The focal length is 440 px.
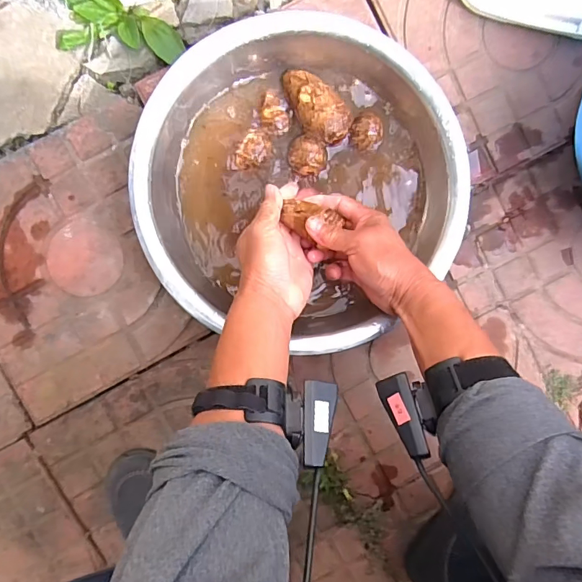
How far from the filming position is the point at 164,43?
51.3 centimetres

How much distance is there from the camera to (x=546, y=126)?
0.551 metres

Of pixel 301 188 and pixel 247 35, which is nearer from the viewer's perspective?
pixel 247 35

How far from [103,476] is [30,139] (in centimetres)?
41.1

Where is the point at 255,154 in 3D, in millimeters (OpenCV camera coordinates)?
(-40, -152, 490)

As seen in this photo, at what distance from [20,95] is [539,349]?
28.02 inches

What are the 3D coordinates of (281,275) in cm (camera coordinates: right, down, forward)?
(-0.9, -1.5, 40.6)

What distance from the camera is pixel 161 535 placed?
259 mm

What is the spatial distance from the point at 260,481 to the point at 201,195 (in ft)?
1.045

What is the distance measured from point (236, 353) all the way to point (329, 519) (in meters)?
0.330

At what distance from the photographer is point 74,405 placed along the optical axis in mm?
532

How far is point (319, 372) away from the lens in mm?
550

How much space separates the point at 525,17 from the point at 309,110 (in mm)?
386

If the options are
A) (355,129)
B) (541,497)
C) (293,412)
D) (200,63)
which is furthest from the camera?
(355,129)

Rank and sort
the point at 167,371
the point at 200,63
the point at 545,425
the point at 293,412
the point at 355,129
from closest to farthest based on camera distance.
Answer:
the point at 545,425 < the point at 293,412 < the point at 200,63 < the point at 355,129 < the point at 167,371

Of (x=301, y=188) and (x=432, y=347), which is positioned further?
(x=301, y=188)

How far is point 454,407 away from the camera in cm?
32.8

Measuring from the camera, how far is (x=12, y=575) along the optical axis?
54.5cm

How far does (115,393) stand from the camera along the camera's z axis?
0.537m

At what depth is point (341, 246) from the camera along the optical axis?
432 mm

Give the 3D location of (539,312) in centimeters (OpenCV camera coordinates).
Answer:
(32.7, 2.8, 57.7)

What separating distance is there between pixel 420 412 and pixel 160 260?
285 millimetres

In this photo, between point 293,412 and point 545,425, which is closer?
point 545,425
